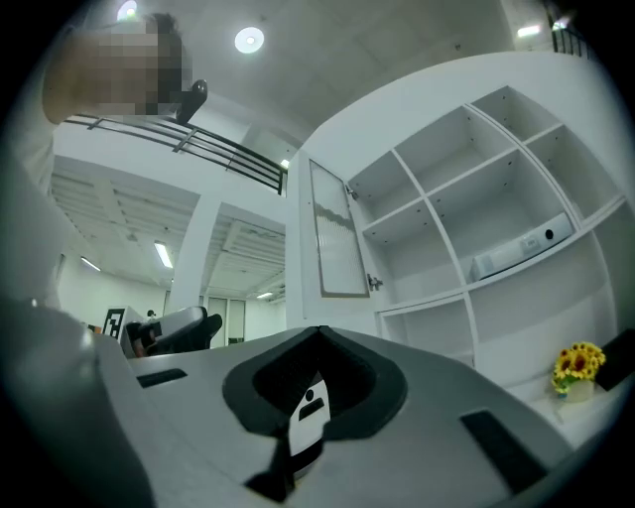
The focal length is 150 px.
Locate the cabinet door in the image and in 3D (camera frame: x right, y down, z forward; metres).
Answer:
(335, 233), at (0.057, -0.066, 0.486)

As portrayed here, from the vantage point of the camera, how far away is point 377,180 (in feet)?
2.38

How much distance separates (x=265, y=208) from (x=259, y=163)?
112.4 centimetres

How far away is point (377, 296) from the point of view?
1.675ft

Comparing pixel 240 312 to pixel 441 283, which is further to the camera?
pixel 240 312

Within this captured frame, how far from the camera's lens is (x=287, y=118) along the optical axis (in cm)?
314.8

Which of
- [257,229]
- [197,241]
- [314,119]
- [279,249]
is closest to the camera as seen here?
[197,241]

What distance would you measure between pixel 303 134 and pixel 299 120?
68.5 cm

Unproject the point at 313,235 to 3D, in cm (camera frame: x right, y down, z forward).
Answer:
(-1.5, -4.9, 40.8)

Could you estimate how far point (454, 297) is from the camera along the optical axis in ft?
1.04

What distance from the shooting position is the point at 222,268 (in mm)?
3210

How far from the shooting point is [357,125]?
117.2cm

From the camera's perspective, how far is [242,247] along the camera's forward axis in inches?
98.19

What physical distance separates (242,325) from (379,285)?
7087 millimetres

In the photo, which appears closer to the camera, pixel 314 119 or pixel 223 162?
pixel 223 162

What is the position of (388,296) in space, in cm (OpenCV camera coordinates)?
(29.1, 17.7, 58.0)

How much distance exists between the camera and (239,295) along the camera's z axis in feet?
18.08

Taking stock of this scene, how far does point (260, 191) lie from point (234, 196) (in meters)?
0.34
